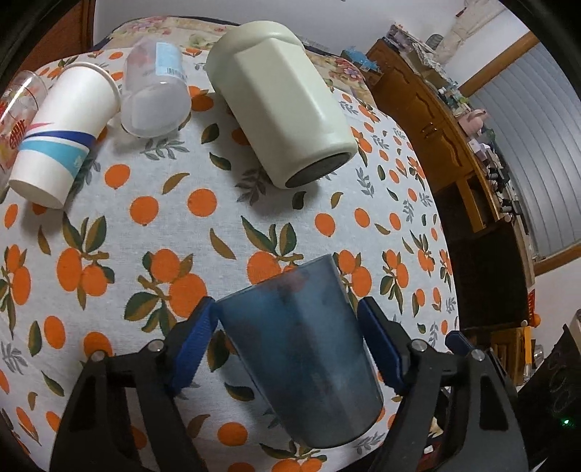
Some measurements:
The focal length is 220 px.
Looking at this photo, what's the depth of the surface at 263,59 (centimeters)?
11.6 cm, roughly.

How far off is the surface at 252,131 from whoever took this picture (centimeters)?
About 13.9 cm from the camera.

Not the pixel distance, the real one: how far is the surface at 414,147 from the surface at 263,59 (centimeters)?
About 148.1 cm apart.

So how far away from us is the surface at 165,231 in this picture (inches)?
Roughly 5.0 in from the viewpoint.

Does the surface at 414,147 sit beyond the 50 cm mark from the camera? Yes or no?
yes

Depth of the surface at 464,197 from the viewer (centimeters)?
Approximately 94.1 cm.

